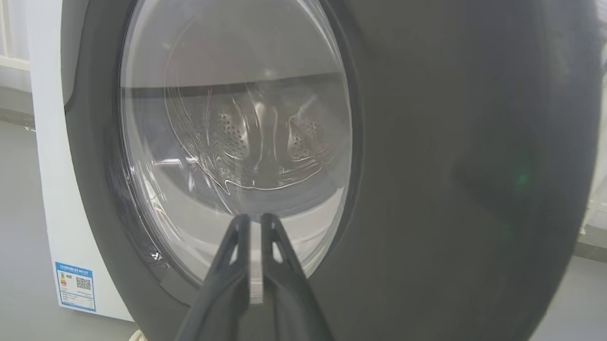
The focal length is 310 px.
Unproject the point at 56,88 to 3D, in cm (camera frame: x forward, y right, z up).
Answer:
(36.0, -31.4, 10.7)

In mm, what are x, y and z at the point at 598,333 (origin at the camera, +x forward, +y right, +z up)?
(1007, 931, -513)

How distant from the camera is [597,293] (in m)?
1.24

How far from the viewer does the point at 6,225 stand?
65.9 centimetres

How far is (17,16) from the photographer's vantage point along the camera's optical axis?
1.04 m

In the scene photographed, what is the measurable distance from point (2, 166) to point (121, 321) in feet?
2.48

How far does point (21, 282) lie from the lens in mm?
543

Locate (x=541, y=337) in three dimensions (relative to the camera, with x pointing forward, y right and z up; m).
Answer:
(0.904, 0.676, -0.475)

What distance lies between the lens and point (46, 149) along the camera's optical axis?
39.1 cm

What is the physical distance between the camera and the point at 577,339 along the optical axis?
94.7 centimetres

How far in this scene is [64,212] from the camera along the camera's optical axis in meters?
0.43

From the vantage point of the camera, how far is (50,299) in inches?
20.95

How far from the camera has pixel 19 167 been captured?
88.5 centimetres
